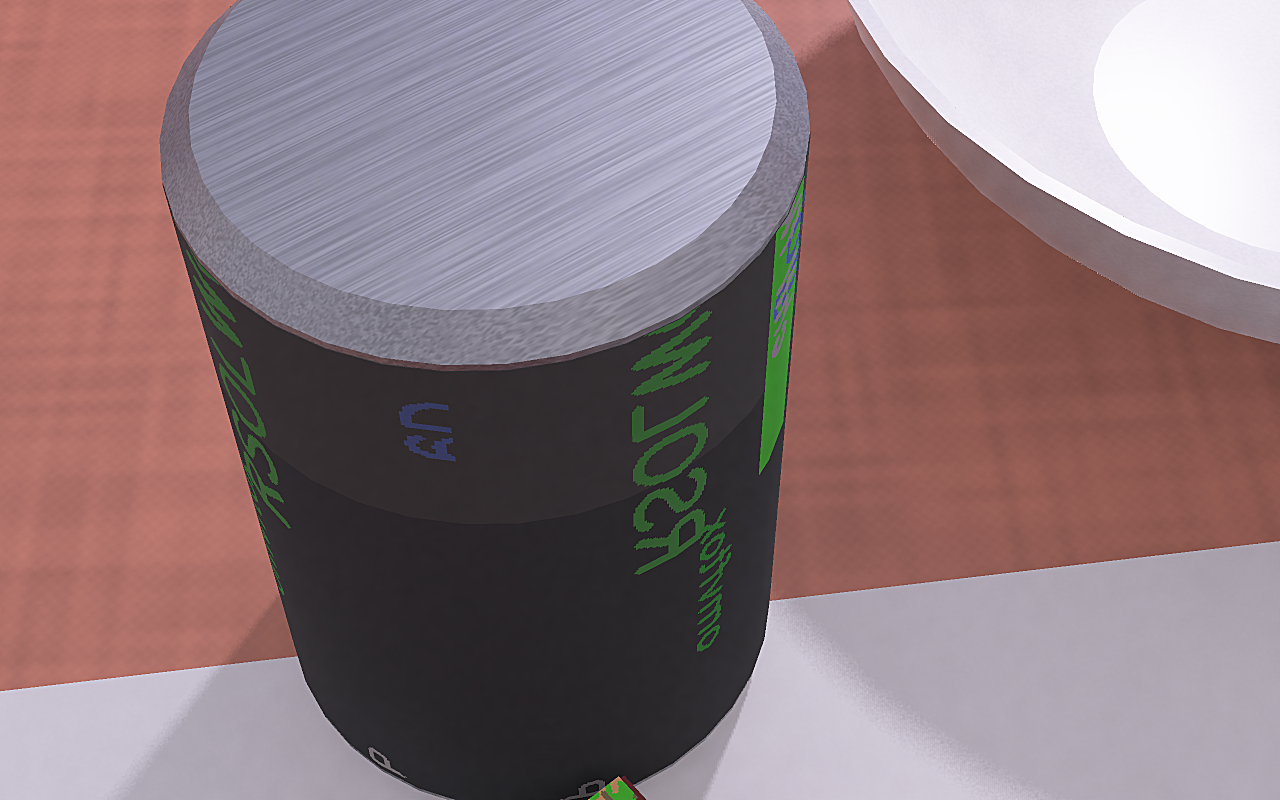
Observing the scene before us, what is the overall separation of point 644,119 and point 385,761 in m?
0.112

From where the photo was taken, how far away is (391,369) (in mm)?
200

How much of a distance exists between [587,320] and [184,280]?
0.553 ft

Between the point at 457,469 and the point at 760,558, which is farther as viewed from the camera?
the point at 760,558

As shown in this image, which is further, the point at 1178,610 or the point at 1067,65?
the point at 1067,65

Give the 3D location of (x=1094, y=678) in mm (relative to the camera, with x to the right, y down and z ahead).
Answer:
(70, 43, 296)

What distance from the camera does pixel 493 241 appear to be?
7.99 inches

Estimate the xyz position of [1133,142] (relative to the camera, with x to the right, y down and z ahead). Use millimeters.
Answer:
(93, -48, 363)

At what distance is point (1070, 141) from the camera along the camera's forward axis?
36.1cm

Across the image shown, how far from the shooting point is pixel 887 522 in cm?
31.5

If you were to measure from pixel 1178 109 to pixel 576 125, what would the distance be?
191mm

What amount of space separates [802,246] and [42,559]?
14.3 cm

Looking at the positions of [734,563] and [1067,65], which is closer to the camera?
[734,563]

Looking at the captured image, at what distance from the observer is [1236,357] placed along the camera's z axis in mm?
336

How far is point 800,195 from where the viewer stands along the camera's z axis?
0.710ft

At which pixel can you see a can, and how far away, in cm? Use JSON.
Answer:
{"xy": [503, 361], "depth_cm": 19.8}

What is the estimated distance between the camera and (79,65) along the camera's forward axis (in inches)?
15.09

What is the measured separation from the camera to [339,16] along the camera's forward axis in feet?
0.738
